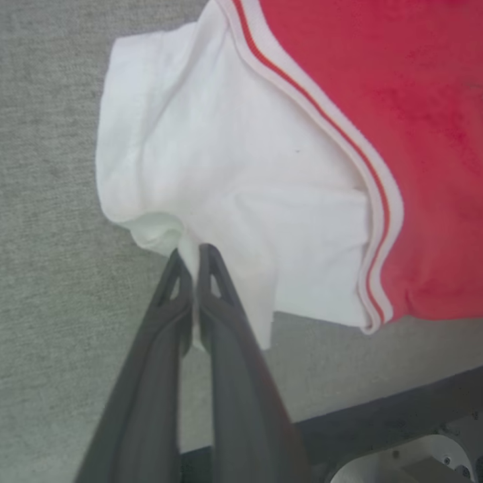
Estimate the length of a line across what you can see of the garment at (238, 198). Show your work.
Actual size ~ 14.8 cm
Endpoints: (112, 52), (346, 324)
Size in pixels = sqrt((346 - 112)**2 + (324 - 52)**2) = 359 px
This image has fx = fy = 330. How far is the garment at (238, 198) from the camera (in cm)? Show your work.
Depth = focal length * actual size / size in pixels = 330 * 14.8 / 359 = 13.6 cm
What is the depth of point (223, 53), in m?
0.134
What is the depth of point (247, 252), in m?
0.135
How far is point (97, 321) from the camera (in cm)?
12.8
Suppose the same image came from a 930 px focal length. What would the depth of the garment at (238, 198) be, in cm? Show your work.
Depth = focal length * actual size / size in pixels = 930 * 14.8 / 359 = 38.3 cm
